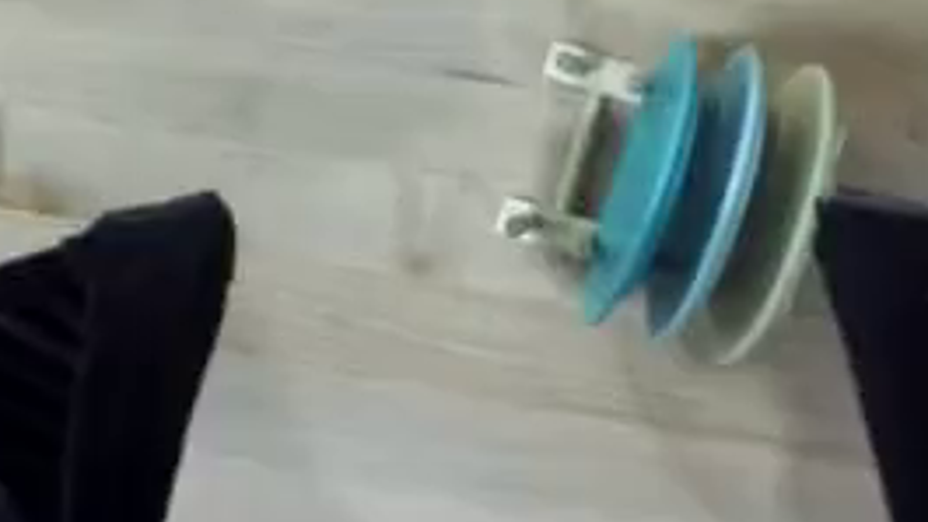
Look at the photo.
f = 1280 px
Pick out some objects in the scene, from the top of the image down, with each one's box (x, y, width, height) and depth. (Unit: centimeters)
1. blue disc toy: [581, 39, 119, 287]; 45.6 cm
2. blue disc toy: [648, 46, 119, 294]; 43.9 cm

